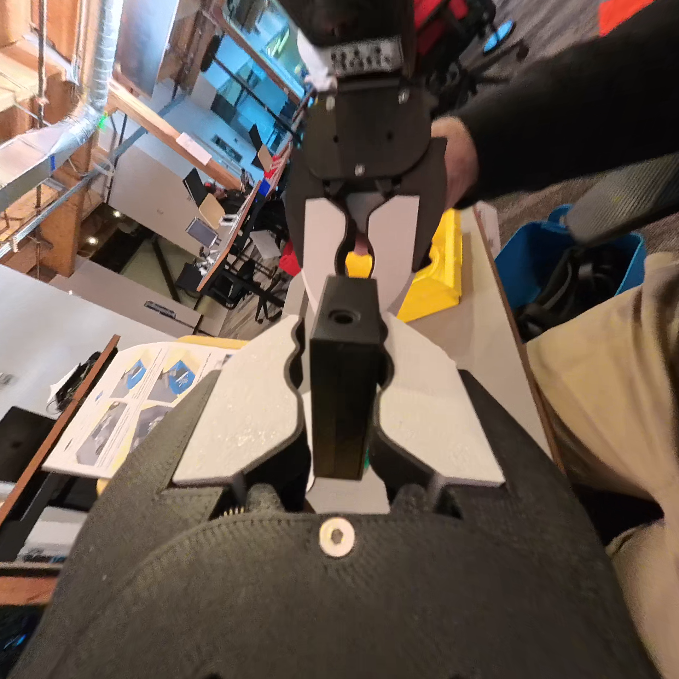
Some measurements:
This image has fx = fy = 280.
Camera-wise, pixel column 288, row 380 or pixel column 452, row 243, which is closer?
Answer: pixel column 288, row 380
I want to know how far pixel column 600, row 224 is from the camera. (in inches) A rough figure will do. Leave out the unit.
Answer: 12
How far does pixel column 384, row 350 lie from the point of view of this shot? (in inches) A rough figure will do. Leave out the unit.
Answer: 4
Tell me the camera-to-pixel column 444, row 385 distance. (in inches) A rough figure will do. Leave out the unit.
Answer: 3
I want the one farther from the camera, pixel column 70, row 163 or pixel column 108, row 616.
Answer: pixel column 70, row 163
